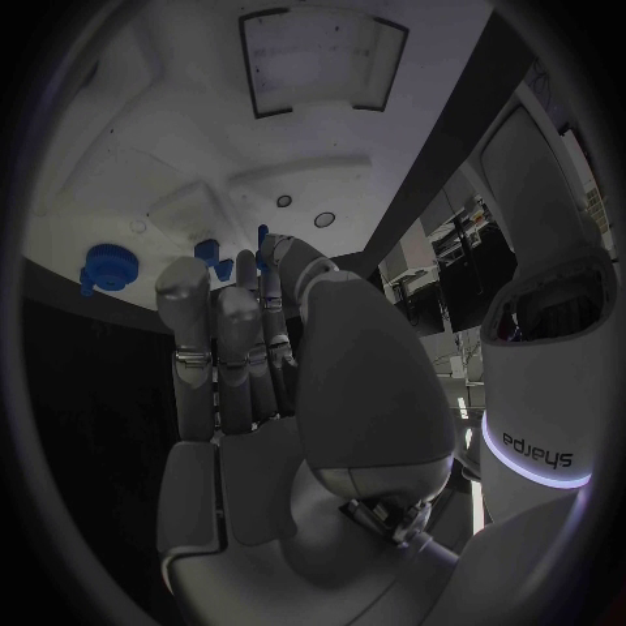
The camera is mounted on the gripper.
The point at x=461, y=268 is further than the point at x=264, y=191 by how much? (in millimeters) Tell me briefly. The gap is 700 millimetres.
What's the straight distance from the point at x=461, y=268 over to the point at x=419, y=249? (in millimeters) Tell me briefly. Roughly 554 millimetres in a straight line.
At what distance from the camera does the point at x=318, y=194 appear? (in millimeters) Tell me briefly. The depth is 135 millimetres.
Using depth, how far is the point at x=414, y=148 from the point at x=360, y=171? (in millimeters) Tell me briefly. Around 52 millimetres.
